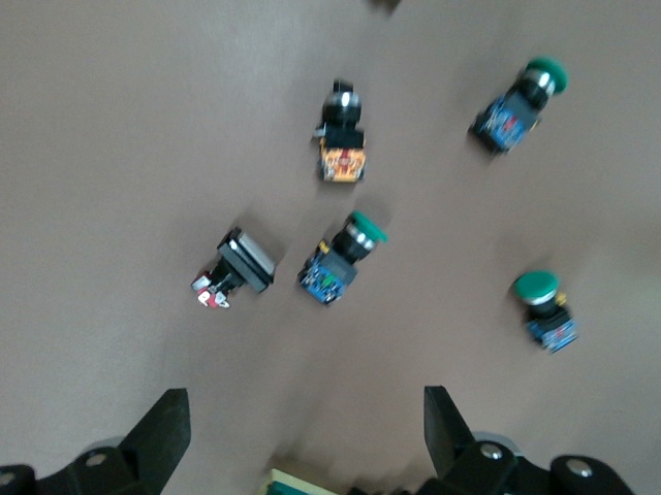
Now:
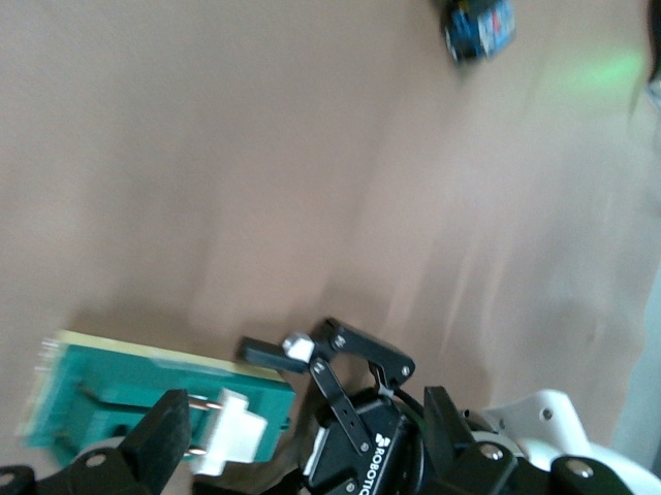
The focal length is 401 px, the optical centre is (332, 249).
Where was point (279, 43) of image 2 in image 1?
[407, 340]
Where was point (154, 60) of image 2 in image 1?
[340, 353]
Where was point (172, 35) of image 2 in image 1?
[352, 342]
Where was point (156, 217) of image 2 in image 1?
[324, 422]
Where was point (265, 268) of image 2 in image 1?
[374, 451]
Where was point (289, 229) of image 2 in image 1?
[393, 433]
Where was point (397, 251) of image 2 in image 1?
hidden
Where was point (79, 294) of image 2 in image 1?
[282, 452]
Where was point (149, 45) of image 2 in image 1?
[339, 347]
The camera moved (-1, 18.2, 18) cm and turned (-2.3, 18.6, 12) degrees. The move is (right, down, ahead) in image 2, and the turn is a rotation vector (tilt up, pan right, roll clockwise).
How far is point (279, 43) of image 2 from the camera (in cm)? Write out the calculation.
Same point in image 1: (407, 340)
Lens distortion: small
With the camera's turn undone = (407, 340) rotated by (2.3, -18.6, -12) degrees = (292, 318)
Shift in y = 318 - 43 = 275 px
Pixels from centre = 318 - 249 = 69 px
Depth = (focal length * move down - pixels from centre * move ahead) / shift = (401 * 18.2 - 69 * 18) / 275 = (7298.2 - 1242) / 275 = 6056.2 / 275 = 22.0 cm
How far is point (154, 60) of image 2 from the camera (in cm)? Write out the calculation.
Same point in image 1: (340, 353)
Lens distortion: small
With the camera's turn undone = (340, 353) rotated by (2.3, -18.6, -12) degrees = (229, 350)
Shift in y = 350 - 60 = 290 px
Pixels from centre = 350 - 249 = 101 px
Depth = (focal length * move down - pixels from centre * move ahead) / shift = (401 * 18.2 - 101 * 18) / 290 = (7298.2 - 1818) / 290 = 5480.2 / 290 = 18.9 cm
